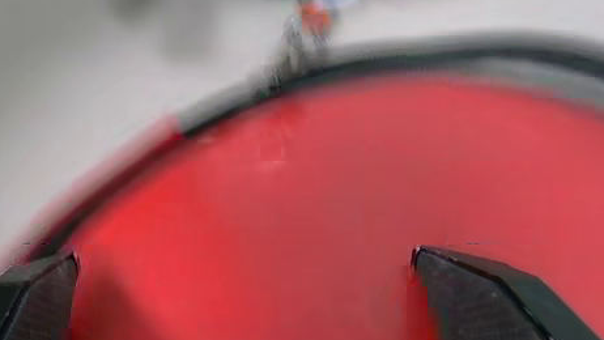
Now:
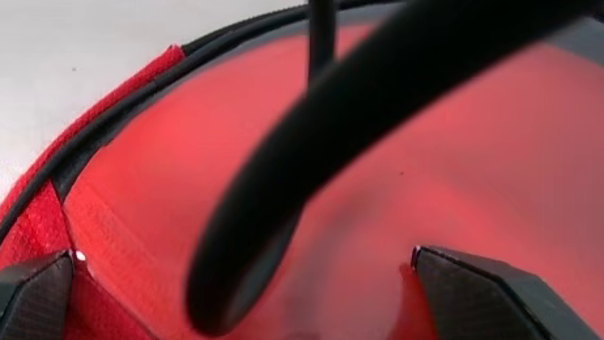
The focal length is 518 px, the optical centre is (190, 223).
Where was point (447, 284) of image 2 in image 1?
on the gripper
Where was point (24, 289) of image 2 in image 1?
on the gripper
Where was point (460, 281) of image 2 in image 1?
on the gripper
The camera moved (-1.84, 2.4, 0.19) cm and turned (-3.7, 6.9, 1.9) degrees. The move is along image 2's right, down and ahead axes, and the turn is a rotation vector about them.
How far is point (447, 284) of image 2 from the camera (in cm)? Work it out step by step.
Same point in image 1: it moves with the camera, so can't triangulate
Depth by eye ≈ 8.8 cm
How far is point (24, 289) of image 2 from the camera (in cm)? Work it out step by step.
Same point in image 1: it moves with the camera, so can't triangulate
Depth by eye ≈ 7.7 cm
